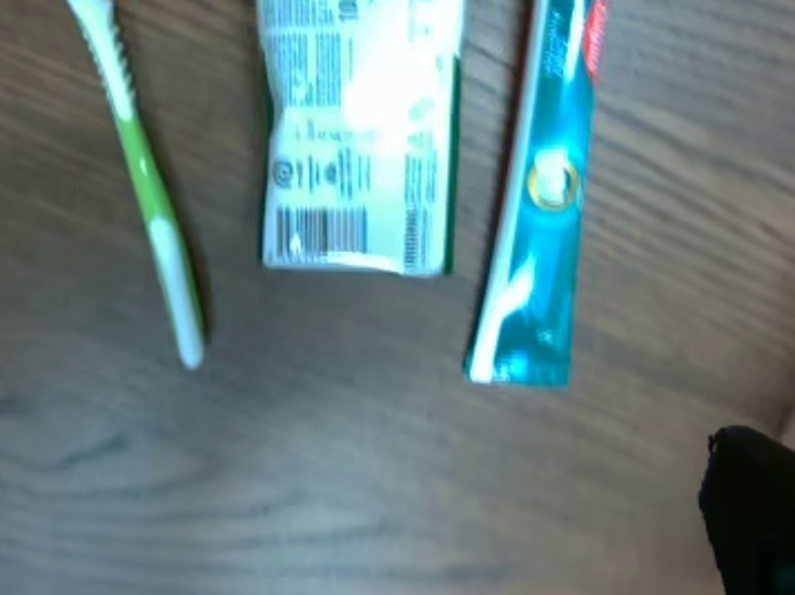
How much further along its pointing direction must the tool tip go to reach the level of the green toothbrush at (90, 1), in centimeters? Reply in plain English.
Ignoring sideways offset, the green toothbrush at (90, 1) is ahead of the fingertips along the gripper's pointing direction by 13.8 centimeters.
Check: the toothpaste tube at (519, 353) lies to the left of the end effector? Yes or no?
no
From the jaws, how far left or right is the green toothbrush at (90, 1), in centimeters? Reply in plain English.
The left/right displacement of the green toothbrush at (90, 1) relative to the tool tip is 7.5 centimeters to the left.
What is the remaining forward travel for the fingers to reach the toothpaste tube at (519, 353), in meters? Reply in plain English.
The forward distance from the fingertips along the gripper's axis to the toothpaste tube at (519, 353) is 0.112 meters.
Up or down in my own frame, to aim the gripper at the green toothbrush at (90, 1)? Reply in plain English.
For pointing at the green toothbrush at (90, 1), the required vertical shift in the end effector's frame is up.
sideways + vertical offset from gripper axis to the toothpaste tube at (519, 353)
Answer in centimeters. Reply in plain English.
In the end effector's frame, pointing the fingers straight at the toothpaste tube at (519, 353) calls for a shift of 5.2 centimeters to the right and 7.2 centimeters down.
